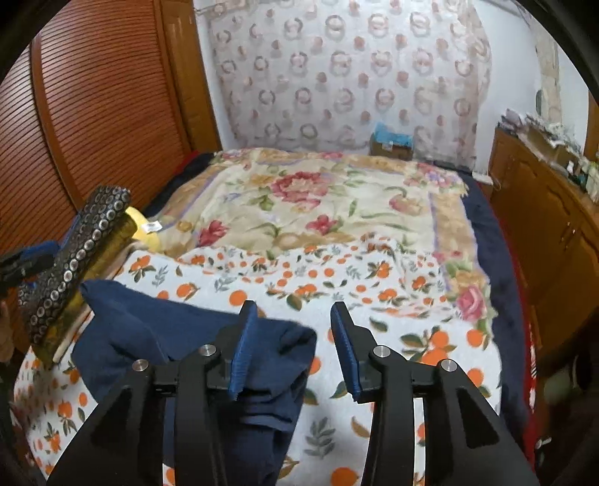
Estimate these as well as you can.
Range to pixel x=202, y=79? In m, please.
1.500 m
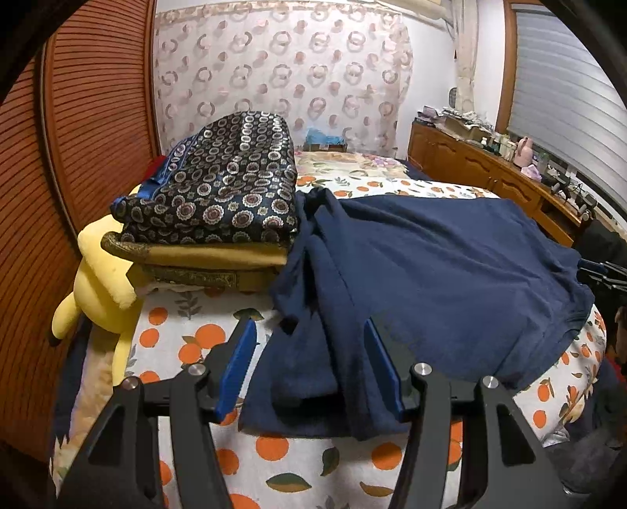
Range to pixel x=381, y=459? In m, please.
0.109 m
